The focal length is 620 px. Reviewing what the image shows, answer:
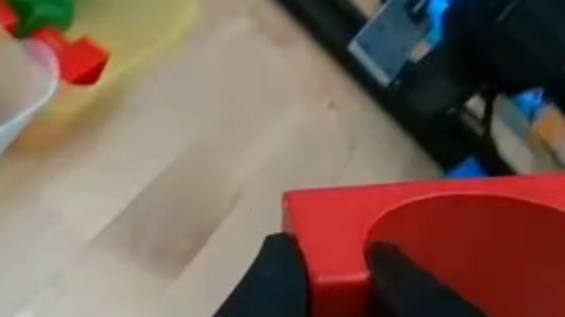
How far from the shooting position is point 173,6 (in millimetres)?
366

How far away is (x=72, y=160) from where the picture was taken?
331 millimetres

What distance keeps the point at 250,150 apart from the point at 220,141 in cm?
2.4

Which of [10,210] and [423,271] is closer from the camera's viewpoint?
[423,271]

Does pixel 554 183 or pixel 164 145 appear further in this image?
pixel 164 145

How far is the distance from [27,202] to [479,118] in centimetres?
42.9

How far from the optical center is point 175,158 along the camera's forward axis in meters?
0.379

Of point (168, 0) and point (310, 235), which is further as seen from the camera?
point (168, 0)

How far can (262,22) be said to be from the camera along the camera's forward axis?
1.697 ft

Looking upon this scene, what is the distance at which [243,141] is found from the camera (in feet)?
1.396

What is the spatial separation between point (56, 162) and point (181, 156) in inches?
3.20

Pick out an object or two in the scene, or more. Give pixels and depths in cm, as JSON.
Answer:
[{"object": "red arch block", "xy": [479, 279], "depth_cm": 11.9}]

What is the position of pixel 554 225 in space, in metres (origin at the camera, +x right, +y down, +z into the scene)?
(0.048, 0.012, 0.111)

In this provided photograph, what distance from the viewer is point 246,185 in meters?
0.405

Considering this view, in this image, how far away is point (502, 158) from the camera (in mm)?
578

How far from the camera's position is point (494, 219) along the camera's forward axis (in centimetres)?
11.4

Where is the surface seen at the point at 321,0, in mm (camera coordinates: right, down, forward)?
(36, -146, 579)

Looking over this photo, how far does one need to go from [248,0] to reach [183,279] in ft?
0.898
